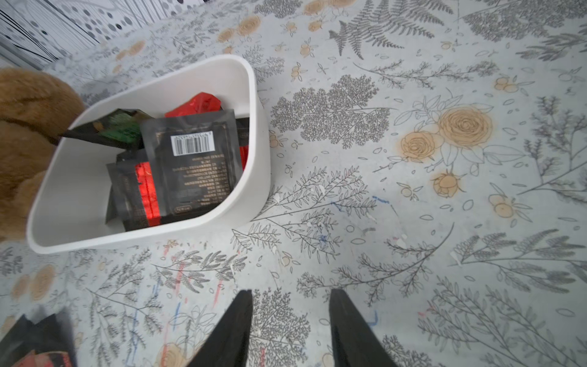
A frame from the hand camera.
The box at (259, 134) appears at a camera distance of 16.4cm.
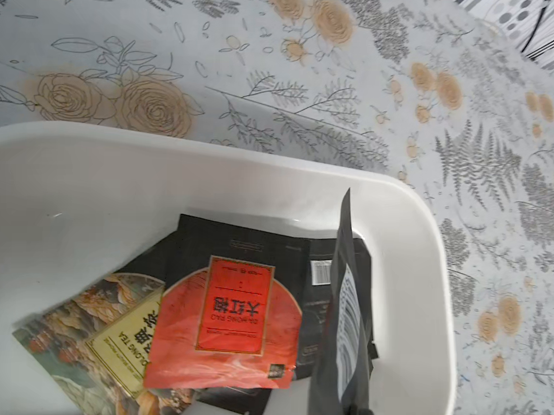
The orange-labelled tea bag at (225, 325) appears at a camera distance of 19.0cm.
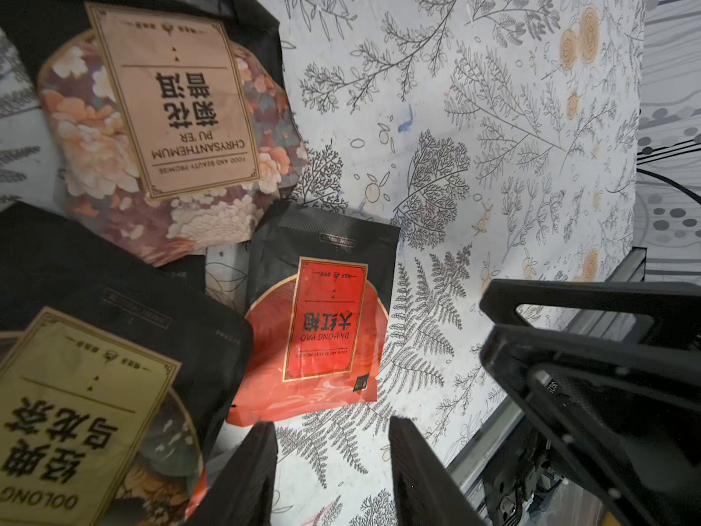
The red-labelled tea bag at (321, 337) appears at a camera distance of 13.1cm.
